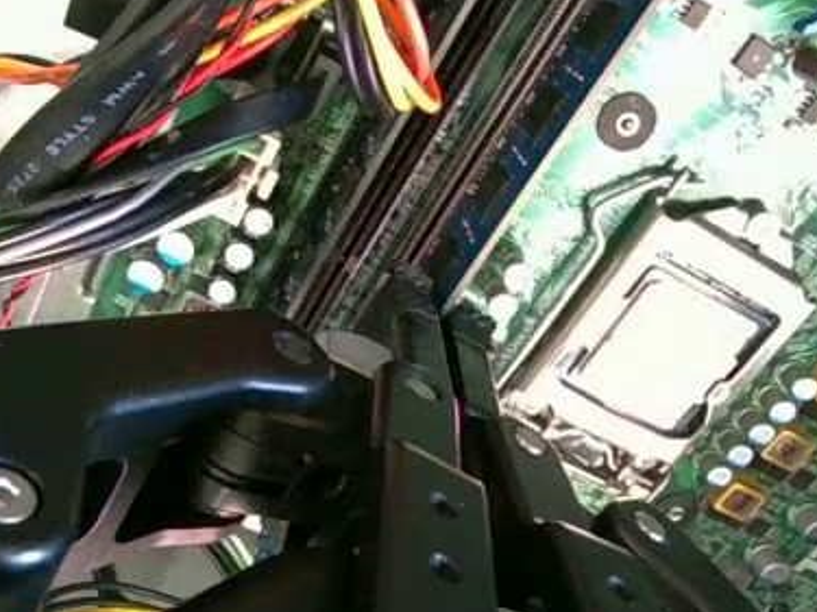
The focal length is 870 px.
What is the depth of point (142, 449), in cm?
9.5
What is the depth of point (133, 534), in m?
0.102
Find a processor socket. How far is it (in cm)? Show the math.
Location: (680, 316)
Opposite edges: (574, 428), (749, 242)
Size in the image = sqrt((749 - 574)^2 + (428 - 242)^2) = 255 px
Actual size: about 5.6 cm
Depth = focal length * actual size / size in the image = 870 * 5.6 / 255 = 19.1 cm
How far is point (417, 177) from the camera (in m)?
0.174
